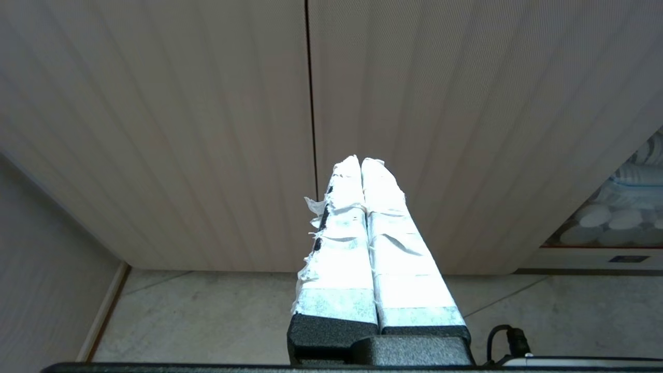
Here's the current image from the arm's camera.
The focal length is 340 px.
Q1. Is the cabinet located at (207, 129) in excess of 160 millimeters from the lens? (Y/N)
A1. Y.

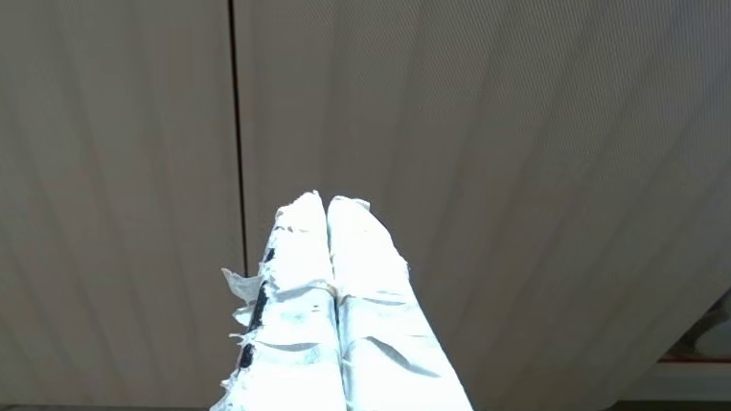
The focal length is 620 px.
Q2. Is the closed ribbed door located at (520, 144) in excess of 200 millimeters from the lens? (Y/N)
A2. Y.

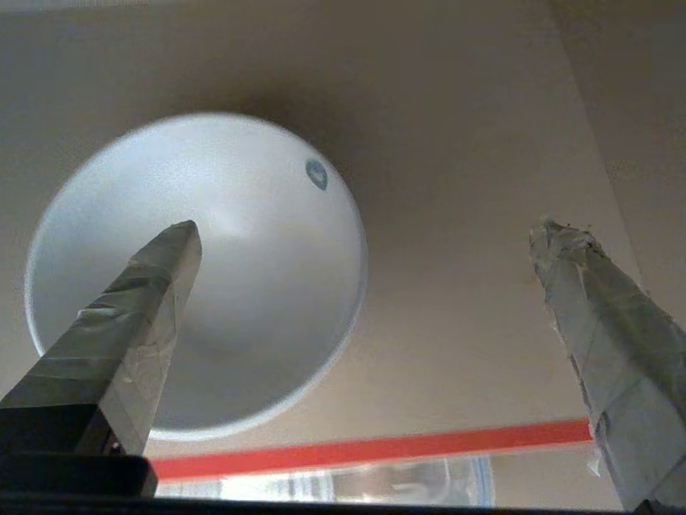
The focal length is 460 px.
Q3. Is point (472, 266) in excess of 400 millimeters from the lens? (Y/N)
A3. N.

